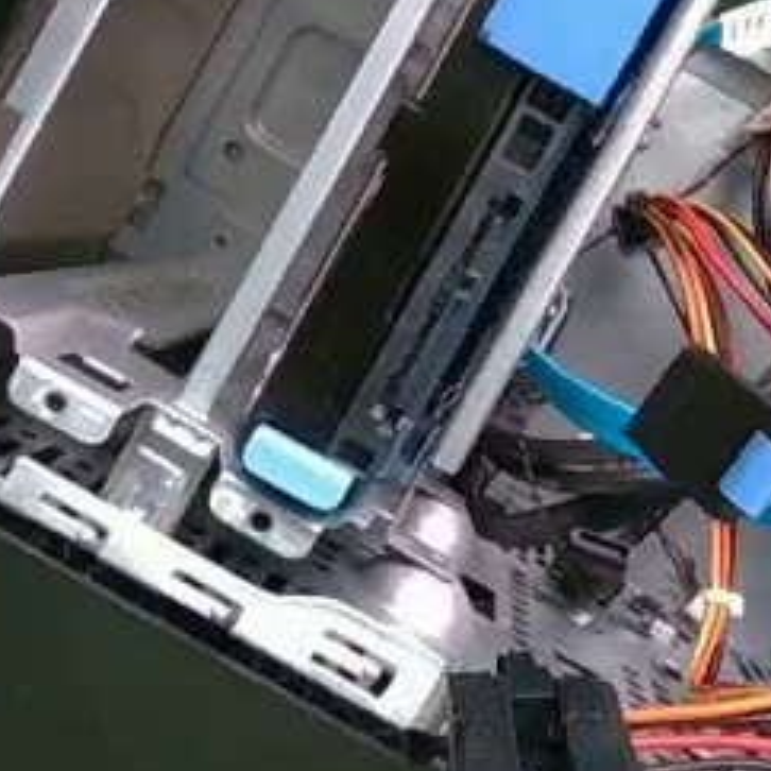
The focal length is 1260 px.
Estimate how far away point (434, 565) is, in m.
0.231
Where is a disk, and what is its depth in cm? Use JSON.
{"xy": [466, 230], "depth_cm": 19.3}
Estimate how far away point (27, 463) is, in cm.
18.0
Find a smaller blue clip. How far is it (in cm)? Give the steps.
Location: (301, 466)
Edge pixels: (243, 443), (345, 496)
Size in pixels = sqrt((345 - 243)^2 + (496 - 443)^2) = 115 px
Physical size: about 1.7 cm
Depth = focal length * physical size / size in pixels = 1260 * 1.7 / 115 = 18.6 cm
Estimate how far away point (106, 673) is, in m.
0.177
